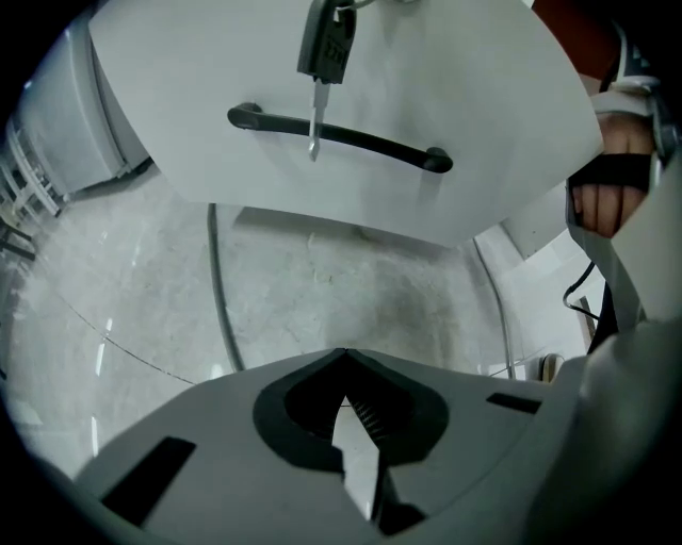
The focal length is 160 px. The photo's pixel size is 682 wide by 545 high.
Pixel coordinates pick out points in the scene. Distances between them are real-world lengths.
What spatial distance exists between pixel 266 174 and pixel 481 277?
0.363 meters

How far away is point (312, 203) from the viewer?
0.434 ft

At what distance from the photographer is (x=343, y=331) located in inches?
6.02

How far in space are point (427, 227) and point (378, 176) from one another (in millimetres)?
75

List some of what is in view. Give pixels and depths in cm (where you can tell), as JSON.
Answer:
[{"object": "black handle", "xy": [338, 136], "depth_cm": 6.6}, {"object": "hanging key", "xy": [325, 48]}, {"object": "drawer", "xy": [458, 96]}]

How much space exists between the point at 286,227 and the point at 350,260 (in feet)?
0.308

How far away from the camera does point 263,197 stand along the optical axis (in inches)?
4.97

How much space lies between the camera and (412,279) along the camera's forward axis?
206 millimetres

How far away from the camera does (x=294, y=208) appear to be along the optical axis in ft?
0.449

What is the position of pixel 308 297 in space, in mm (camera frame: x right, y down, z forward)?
(-35, 27, 162)

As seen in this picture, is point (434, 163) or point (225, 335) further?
point (225, 335)

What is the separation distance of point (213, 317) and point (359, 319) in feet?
0.479

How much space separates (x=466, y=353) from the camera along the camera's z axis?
16.8 centimetres

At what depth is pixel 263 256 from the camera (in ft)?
0.565

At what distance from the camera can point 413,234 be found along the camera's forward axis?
156mm

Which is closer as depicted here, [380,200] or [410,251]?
[380,200]

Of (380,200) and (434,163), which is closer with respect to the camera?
(434,163)

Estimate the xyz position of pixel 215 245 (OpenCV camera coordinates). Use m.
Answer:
(-0.153, -0.032, 0.163)
